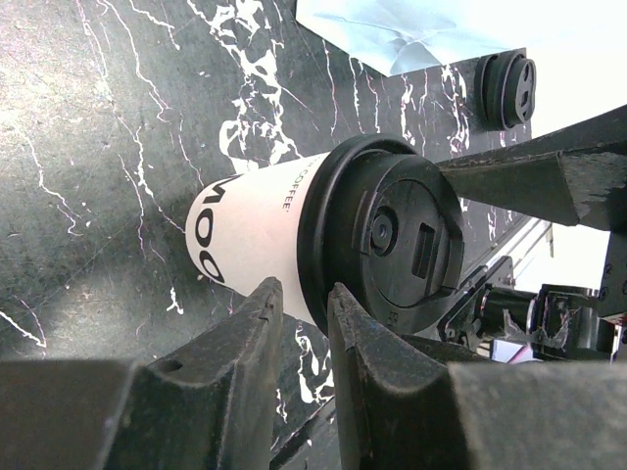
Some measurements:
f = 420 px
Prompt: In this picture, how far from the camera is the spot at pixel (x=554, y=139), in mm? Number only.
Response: 148

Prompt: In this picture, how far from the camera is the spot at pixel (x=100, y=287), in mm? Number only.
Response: 197

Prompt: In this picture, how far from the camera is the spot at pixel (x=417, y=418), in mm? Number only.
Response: 44

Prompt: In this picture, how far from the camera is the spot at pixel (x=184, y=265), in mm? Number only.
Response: 229

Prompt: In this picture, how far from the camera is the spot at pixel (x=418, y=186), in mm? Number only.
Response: 165

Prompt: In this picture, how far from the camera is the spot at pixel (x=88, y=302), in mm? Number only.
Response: 194

